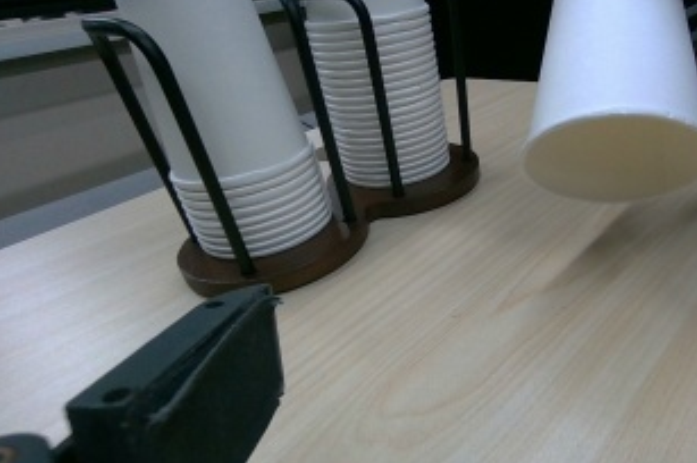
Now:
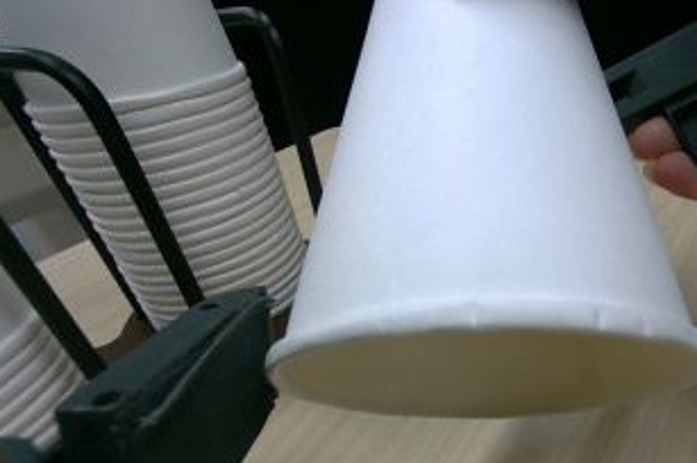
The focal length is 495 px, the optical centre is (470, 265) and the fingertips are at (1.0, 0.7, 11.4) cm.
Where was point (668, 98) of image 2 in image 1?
out of view
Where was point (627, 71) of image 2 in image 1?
out of view
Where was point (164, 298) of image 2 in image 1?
[367, 155]
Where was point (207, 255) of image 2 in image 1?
[401, 125]
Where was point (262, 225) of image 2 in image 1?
[429, 113]
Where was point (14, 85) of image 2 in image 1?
[302, 8]
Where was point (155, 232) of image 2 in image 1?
[381, 101]
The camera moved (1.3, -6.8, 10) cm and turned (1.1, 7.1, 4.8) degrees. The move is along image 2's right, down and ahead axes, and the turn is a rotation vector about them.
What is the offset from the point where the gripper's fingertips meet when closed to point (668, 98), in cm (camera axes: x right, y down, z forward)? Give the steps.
In image 1: out of view, so can't triangulate
Depth by eye ~ 14.7 cm
Right of the camera = (x - centre x) * depth / focal length = (668 - 470) * 14.7 / 495 = 5.9 cm
Down from the camera = (y - centre y) * depth / focal length = (98 - 265) * 14.7 / 495 = -5.0 cm
From the fingertips = (right, down, depth) - fingertips = (5.9, -5.0, 14.7) - (1.0, 0.7, 11.4) = (4.9, -5.7, 3.3) cm
Is that point where the fingertips would close? no
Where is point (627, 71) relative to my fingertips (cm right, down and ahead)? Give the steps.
In image 1: out of view, so can't triangulate
Depth by eye ~ 15.4 cm
Right of the camera = (x - centre x) * depth / focal length = (627 - 470) * 15.4 / 495 = 4.9 cm
Down from the camera = (y - centre y) * depth / focal length = (71 - 265) * 15.4 / 495 = -6.0 cm
From the fingertips = (right, down, depth) - fingertips = (4.9, -6.0, 15.4) - (1.0, 0.7, 11.4) = (3.9, -6.7, 4.0) cm
Is that point where the fingertips would close? no
